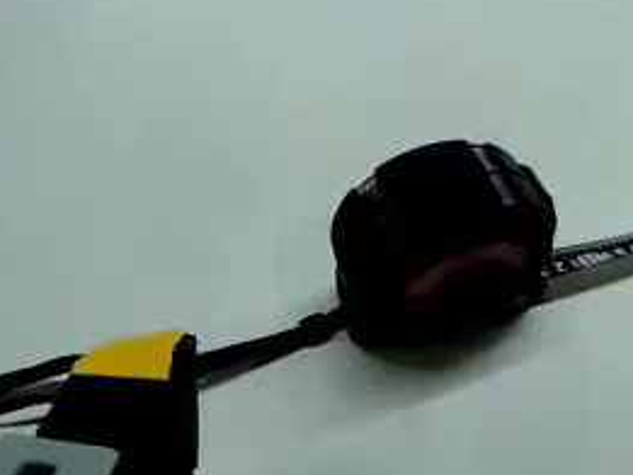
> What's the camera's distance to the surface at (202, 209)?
26.0 cm
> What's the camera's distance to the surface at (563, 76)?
35.7 cm
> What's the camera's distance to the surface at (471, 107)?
32.3 cm
